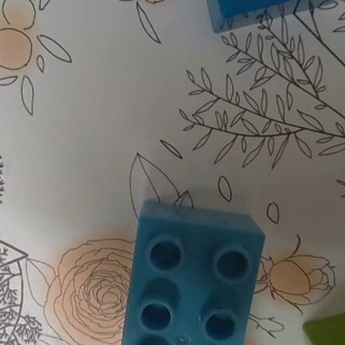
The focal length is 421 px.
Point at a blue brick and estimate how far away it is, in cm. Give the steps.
Location: (188, 321)
Endpoints: (125, 316), (244, 335)
Apparent size = √((244 − 125)² + (335 − 316)²) = 121 px
Actual size ≈ 3.1 cm
Depth = focal length × actual size / apparent size = 421 × 3.1 / 121 = 10.8 cm
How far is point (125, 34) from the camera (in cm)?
11.3
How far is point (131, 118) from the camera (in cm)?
11.7
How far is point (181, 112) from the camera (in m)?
0.116
